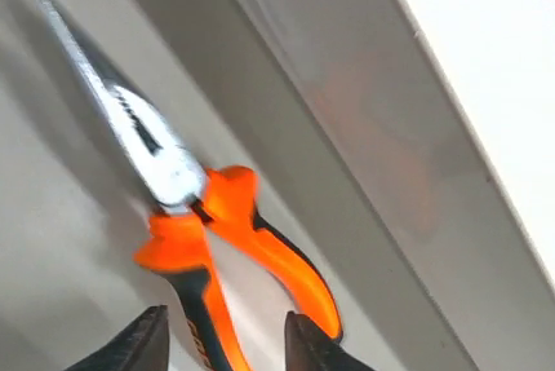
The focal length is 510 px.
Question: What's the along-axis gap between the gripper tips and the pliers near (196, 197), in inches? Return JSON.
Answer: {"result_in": 1.2}

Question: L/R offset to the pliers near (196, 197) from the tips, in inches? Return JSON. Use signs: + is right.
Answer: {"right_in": -0.3}

